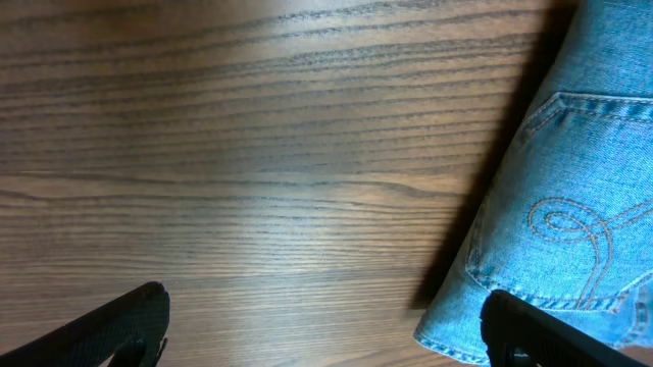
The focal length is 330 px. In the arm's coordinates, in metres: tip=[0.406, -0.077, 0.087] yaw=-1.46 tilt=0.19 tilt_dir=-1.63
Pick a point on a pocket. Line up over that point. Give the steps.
Pocket: pixel (561, 238)
Spot straight below the gripper: (293, 165)
Offset right in the picture: about 0.140 m
Offset up in the picture: about -0.034 m
Picture right, in the arm's axes = (cos(yaw), sin(yaw)) = (cos(-1.46), sin(-1.46)) = (0.111, -0.994)
Picture up, in the arm's axes = (-sin(yaw), cos(yaw)) = (0.994, 0.111)
Move = offset right * picture right + offset up * picture up = 0.140 * (0.111, -0.994) + (-0.034) * (0.994, 0.111) = (-0.018, -0.143) m
New position = tip + move = (0.406, -0.077) + (-0.018, -0.143) = (0.388, -0.220) m
Distance to move = sqrt((-0.018)^2 + (-0.143)^2) = 0.144 m
Lined up before moving (within 0.02 m)? 0.144 >= 0.02, so no
